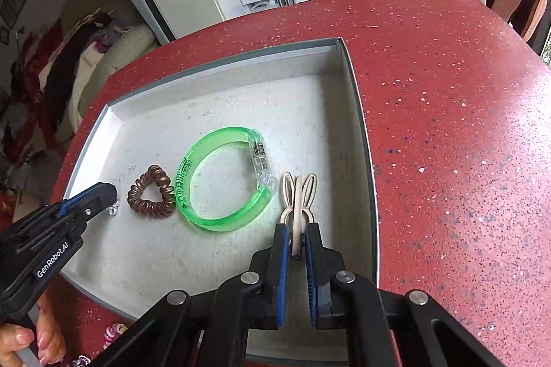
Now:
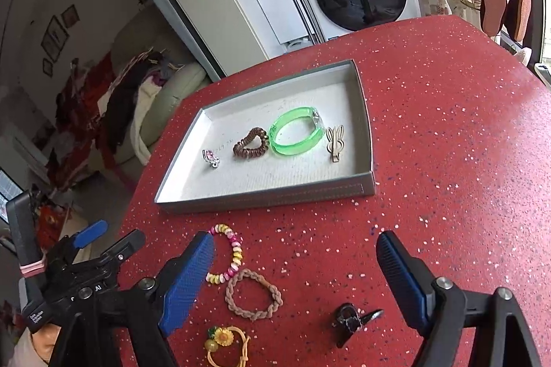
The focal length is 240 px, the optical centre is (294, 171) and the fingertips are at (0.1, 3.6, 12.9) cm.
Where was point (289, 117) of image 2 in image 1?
[215, 142]
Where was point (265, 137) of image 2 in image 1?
[168, 190]
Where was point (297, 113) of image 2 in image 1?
[229, 136]
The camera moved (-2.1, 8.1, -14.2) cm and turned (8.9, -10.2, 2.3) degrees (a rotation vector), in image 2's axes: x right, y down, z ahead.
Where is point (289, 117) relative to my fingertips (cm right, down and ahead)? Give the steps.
Same point in image 1: (215, 142)
Lens distortion: small
Without the rotation = (215, 142) rotated by (-8.9, 10.2, -2.3) degrees = (260, 182)
Disparity in y = 182 - 117 = 65 px
Pixels from centre = 182 - 171 = 11 px
Depth = (focal length * move down - pixels from centre * move ahead) / disparity = (240 * 8.1 - 11 * (-14.2)) / 65 = (1944 - (-156.2)) / 65 = 2100.2 / 65 = 32.3 cm
Right of the camera = (x - centre x) * depth / focal length = (289 - 294) * 32.3 / 240 = -0.7 cm
Down from the camera = (y - centre y) * depth / focal length = (117 - 171) * 32.3 / 240 = -7.3 cm
Offset = (right, down, depth) - fingertips = (-0.7, -7.3, 32.3) - (0.1, 3.6, 12.9) = (-0.8, -10.9, 19.4) cm
Would the fingertips close on that exact spot? no
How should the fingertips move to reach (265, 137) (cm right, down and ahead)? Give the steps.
Same point in image 1: (168, 190)
Lens distortion: significant, but it mostly cancels in the depth
Without the rotation = (168, 190) rotated by (-8.9, 10.2, -2.3) degrees = (218, 230)
Disparity in y = 230 - 137 = 93 px
Pixels from centre = 230 - 171 = 59 px
Depth = (focal length * move down - pixels from centre * move ahead) / disparity = (240 * 8.1 - 59 * (-14.2)) / 93 = (1944 - (-837.8)) / 93 = 2781.8 / 93 = 29.9 cm
Right of the camera = (x - centre x) * depth / focal length = (265 - 294) * 29.9 / 240 = -3.6 cm
Down from the camera = (y - centre y) * depth / focal length = (137 - 171) * 29.9 / 240 = -4.2 cm
Offset = (right, down, depth) - fingertips = (-3.6, -4.2, 29.9) - (0.1, 3.6, 12.9) = (-3.7, -7.8, 17.0) cm
Would the fingertips close on that exact spot? no
